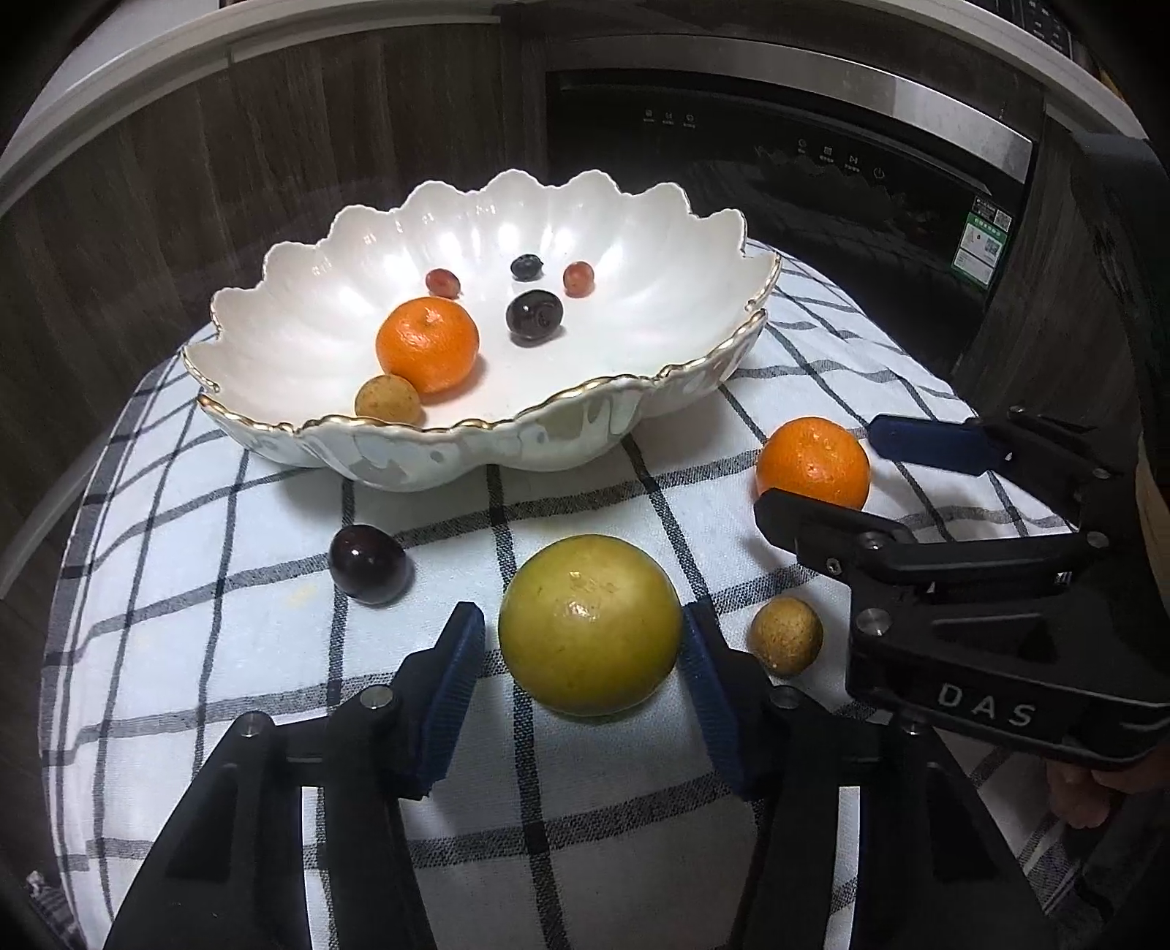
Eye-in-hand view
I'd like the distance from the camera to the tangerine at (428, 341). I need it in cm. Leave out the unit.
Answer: 17.3
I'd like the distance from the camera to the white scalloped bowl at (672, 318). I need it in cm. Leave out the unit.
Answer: 22.1
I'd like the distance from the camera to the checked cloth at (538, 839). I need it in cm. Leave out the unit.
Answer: 9.4
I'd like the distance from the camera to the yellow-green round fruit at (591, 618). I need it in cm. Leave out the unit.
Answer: 9.4
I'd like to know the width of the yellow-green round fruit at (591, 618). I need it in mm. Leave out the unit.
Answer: 43
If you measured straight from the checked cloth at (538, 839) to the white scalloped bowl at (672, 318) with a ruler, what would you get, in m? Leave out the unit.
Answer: 0.233
